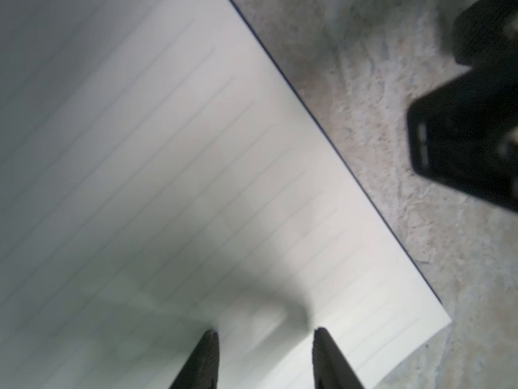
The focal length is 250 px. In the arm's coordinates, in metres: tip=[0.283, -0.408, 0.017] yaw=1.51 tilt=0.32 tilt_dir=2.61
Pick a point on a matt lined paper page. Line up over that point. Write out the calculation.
Matt lined paper page: pixel (141, 203)
Where the gripper would land: (260, 316)
Error right in the picture ≈ -0.043 m
Error up in the picture ≈ 0.048 m
Picture right, in the arm's axes = (cos(yaw), sin(yaw)) = (cos(1.51), sin(1.51)) = (0.061, 0.998)
Picture up, in the arm's axes = (-sin(yaw), cos(yaw)) = (-0.998, 0.061)
Move = error right · picture right + error up · picture up = -0.043 · (0.061, 0.998) + 0.048 · (-0.998, 0.061) = (-0.051, -0.040) m
Goal = tip + move = (0.283, -0.408) + (-0.051, -0.040) = (0.232, -0.448) m
Distance to move = √((-0.051)² + (-0.040)²) = 0.065 m
Lined up before moving (within 0.02 m)? 0.065 ≥ 0.02, so no
